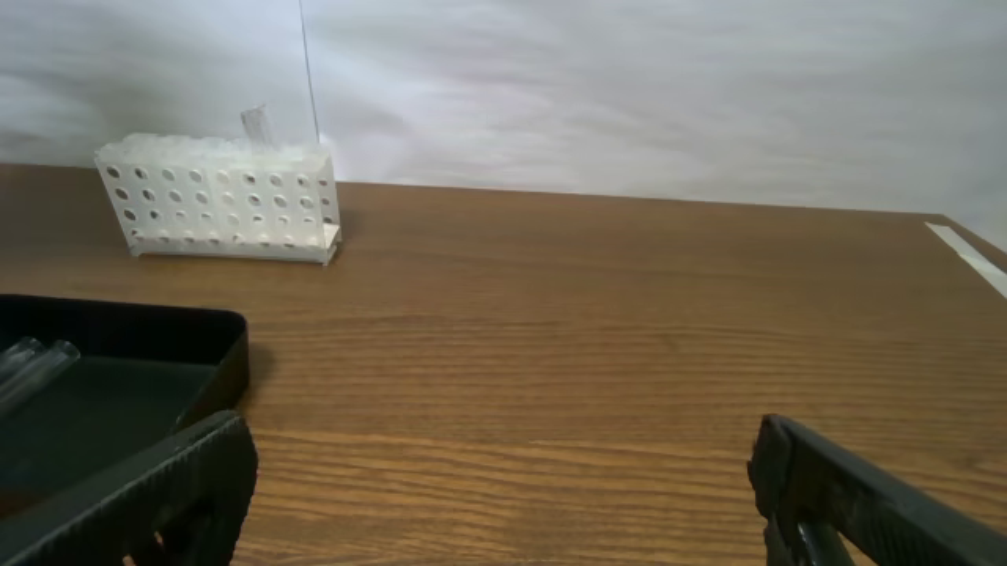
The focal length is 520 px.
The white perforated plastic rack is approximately 4.0 in in width.
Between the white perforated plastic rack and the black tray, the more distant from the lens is the white perforated plastic rack.
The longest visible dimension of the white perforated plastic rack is 7.4 in.
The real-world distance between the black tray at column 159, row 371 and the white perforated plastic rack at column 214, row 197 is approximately 6.5 in.
